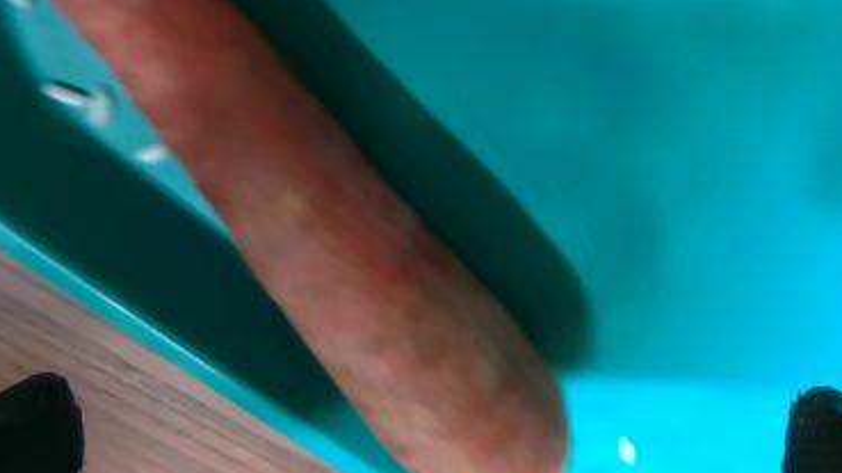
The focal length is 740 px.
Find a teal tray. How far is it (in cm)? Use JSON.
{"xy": [710, 1], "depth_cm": 10.2}
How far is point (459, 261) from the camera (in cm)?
11.5
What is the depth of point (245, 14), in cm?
9.9
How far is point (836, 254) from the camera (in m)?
0.122
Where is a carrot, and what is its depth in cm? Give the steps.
Location: (416, 339)
Opposite edges: (199, 181), (311, 95)
Size in pixels = sqrt((311 - 199)**2 + (181 - 95)**2) = 141 px
Real size ~ 1.9 cm
Depth = focal length * real size / size in pixels = 740 * 1.9 / 141 = 10.0 cm
